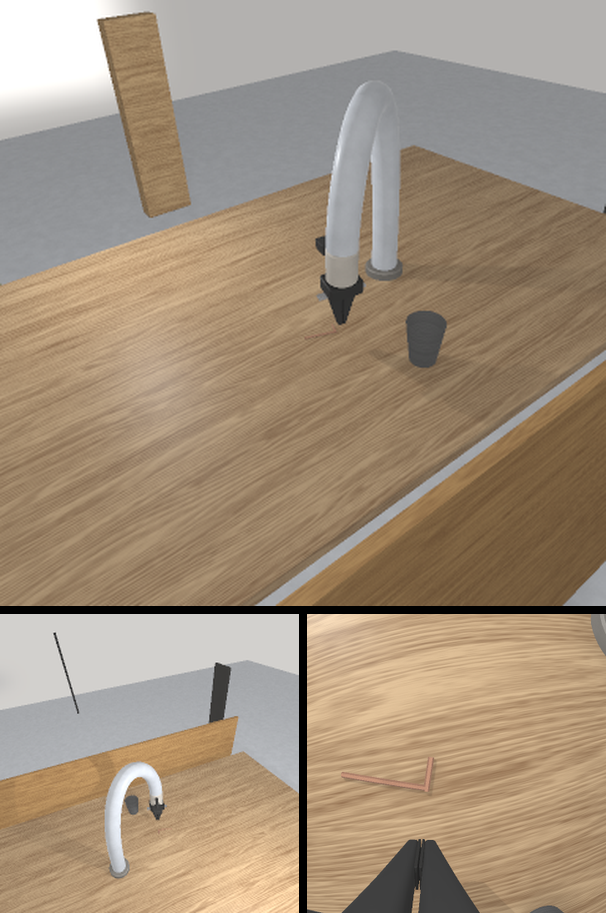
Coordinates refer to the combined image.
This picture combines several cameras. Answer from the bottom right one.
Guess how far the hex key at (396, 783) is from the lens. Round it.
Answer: The hex key at (396, 783) sits about 18 cm away.
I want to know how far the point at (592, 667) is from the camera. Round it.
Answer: That's 20 cm.
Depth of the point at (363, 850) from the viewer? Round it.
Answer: It's about 18 cm away.
